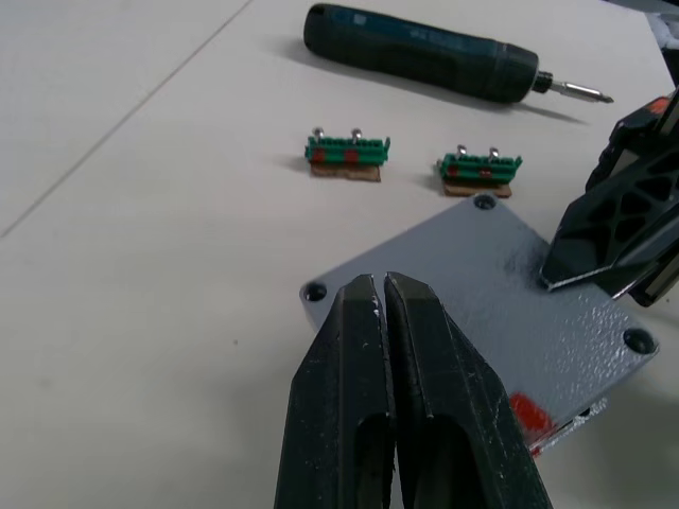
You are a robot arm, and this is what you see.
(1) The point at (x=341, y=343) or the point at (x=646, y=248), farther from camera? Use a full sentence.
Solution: Of the point at (x=341, y=343) and the point at (x=646, y=248), the one with the larger depth is the point at (x=646, y=248).
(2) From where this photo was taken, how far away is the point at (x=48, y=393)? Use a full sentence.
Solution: The point at (x=48, y=393) appears at a camera distance of 6.0 inches.
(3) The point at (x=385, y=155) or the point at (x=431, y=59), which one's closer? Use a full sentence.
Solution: Depth-wise, of the point at (x=431, y=59) and the point at (x=385, y=155), the nearer is the point at (x=385, y=155).
